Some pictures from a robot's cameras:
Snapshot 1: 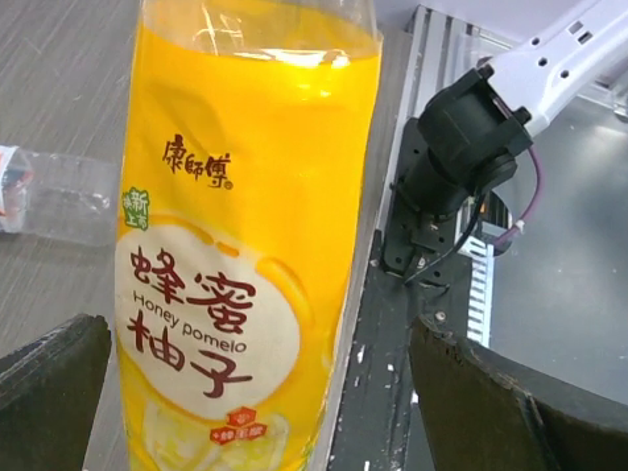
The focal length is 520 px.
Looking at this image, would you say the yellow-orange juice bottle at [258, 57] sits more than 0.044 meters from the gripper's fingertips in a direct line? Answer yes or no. yes
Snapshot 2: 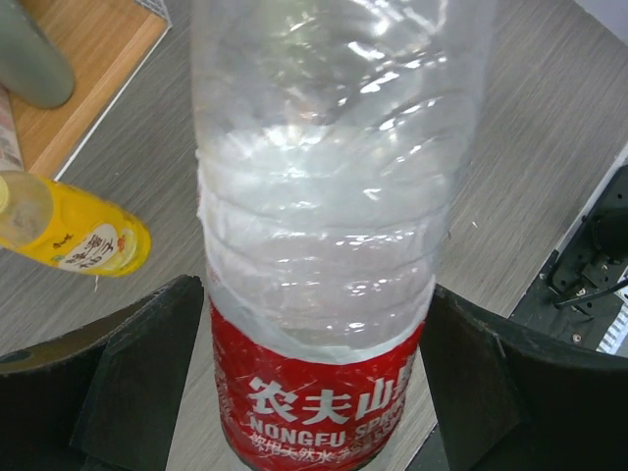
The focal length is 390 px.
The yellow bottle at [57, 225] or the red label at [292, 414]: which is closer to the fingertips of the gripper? the red label
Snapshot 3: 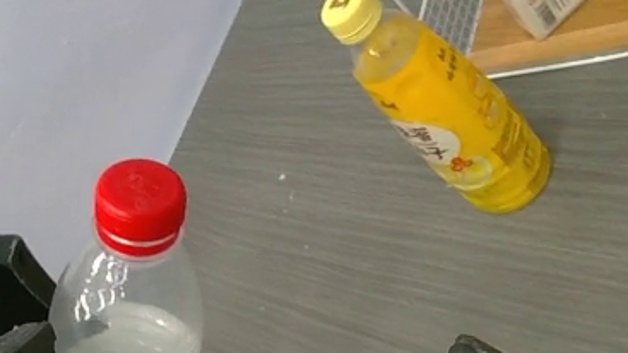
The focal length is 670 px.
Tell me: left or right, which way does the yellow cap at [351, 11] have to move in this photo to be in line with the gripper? left
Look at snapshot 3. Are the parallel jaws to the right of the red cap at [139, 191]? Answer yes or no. yes
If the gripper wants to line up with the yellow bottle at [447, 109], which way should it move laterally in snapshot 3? right
